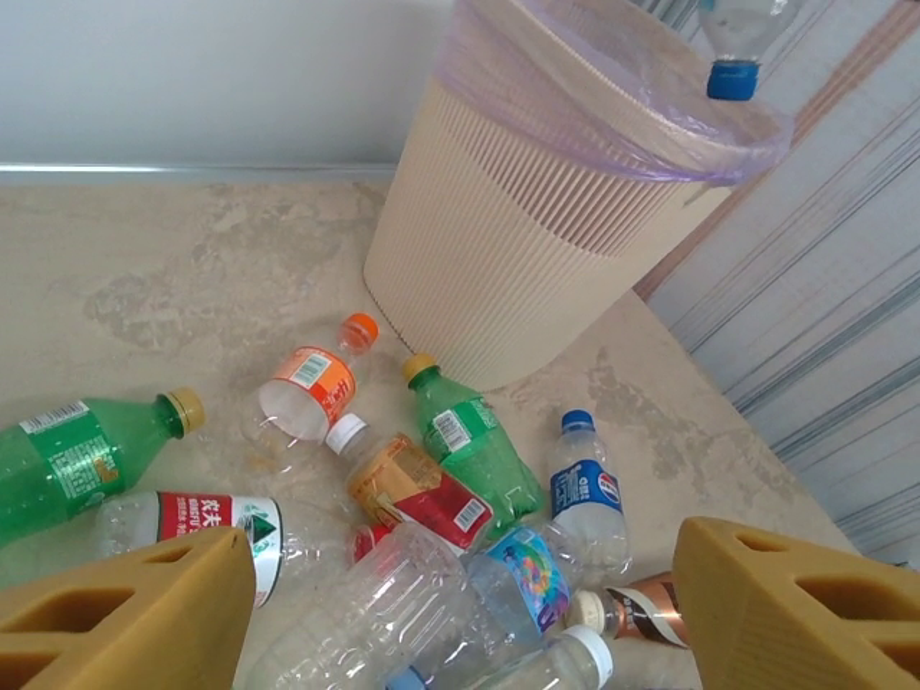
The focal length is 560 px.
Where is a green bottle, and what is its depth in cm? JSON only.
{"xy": [465, 437], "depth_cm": 43.0}
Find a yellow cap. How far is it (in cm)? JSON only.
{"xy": [183, 398], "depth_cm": 36.2}
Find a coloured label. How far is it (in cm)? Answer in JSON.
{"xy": [68, 439], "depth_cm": 30.2}
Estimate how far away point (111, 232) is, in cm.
47.7
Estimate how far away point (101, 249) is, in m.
0.462
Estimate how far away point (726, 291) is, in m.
0.780
